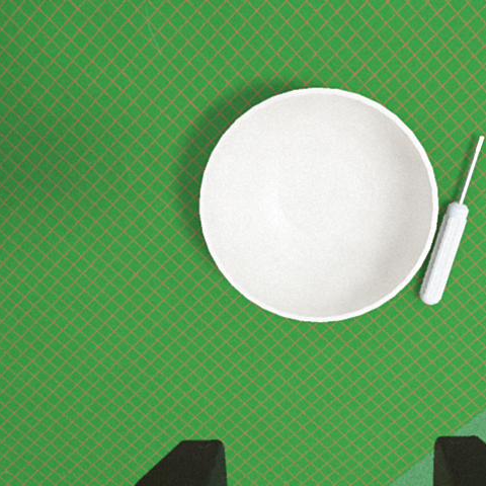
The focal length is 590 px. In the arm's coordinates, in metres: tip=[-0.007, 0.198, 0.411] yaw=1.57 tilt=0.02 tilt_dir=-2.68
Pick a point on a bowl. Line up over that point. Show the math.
Bowl: at (319, 205)
Spot straight below the gripper: (327, 187)
Gap right in the picture ≈ -0.006 m
Gap up in the picture ≈ -0.013 m
Picture right, in the arm's axes = (cos(yaw), sin(yaw)) = (cos(1.57), sin(1.57)) = (0.001, 1.000)
Picture up, in the arm's axes = (-sin(yaw), cos(yaw)) = (-1.000, 0.001)
Move = gap right × picture right + gap up × picture up = -0.006 × (0.001, 1.000) + (-0.013) × (-1.000, 0.001) = (0.013, -0.006) m
Goal = tip + move = (-0.007, 0.198) + (0.013, -0.006) = (0.006, 0.192) m
Length of the move = √(0.013² + (-0.006)²) = 0.014 m
Lined up before moving (within 0.02 m)? 0.014 < 0.02, so yes
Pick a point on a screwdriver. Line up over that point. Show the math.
Screwdriver: at (448, 241)
Spot straight below the gripper: (327, 187)
Gap right in the picture ≈ 0.085 m
Gap up in the picture ≈ -0.039 m
Picture right, in the arm's axes = (cos(yaw), sin(yaw)) = (cos(1.57), sin(1.57)) = (0.001, 1.000)
Picture up, in the arm's axes = (-sin(yaw), cos(yaw)) = (-1.000, 0.001)
Move = gap right × picture right + gap up × picture up = 0.085 × (0.001, 1.000) + (-0.039) × (-1.000, 0.001) = (0.039, 0.085) m
Goal = tip + move = (-0.007, 0.198) + (0.039, 0.085) = (0.032, 0.283) m
Length of the move = √(0.039² + 0.085²) = 0.094 m
Lined up before moving (within 0.02 m)? 0.094 ≥ 0.02, so no
